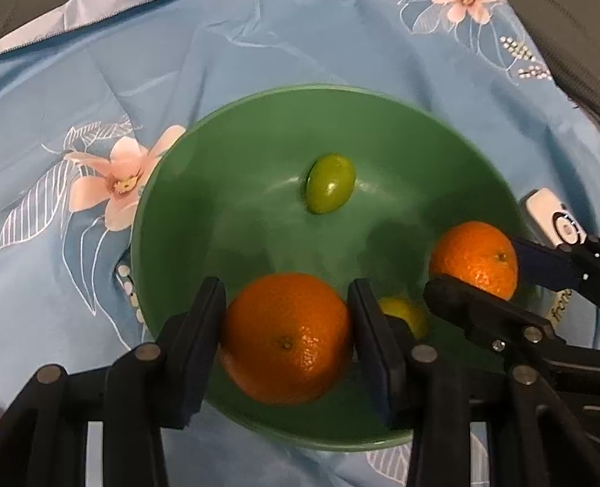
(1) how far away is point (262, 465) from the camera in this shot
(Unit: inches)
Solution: 5.7 in.
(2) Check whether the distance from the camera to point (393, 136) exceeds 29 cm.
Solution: No.
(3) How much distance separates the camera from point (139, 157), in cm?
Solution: 24.6 cm.
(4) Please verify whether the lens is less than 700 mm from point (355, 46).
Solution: Yes.
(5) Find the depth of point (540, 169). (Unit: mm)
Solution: 308 mm.
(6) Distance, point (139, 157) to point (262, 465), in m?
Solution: 0.231 m.
